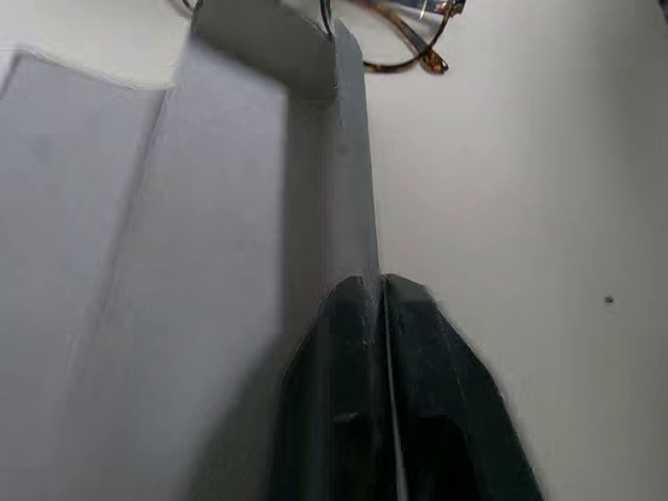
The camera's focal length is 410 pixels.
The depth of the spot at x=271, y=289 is 4.3 inches.
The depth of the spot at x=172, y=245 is 4.3 inches.
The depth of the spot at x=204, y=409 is 3.5 inches.
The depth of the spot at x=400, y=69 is 6.6 inches.
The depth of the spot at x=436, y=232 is 5.3 inches.
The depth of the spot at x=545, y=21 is 7.6 inches.
